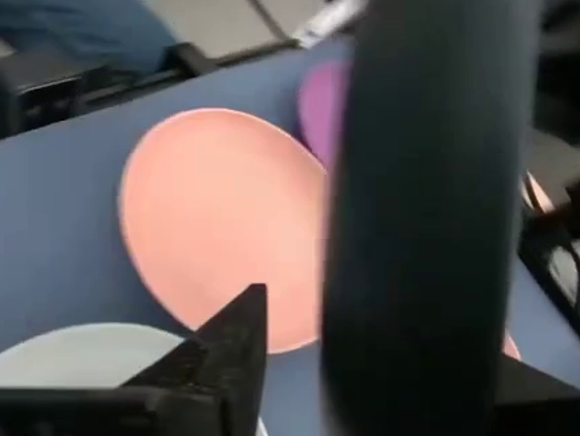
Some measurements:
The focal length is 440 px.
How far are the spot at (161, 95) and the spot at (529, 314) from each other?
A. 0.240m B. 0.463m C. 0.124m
B.
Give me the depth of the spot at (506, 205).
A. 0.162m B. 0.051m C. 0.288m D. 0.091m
B.
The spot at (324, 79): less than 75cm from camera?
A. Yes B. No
A.
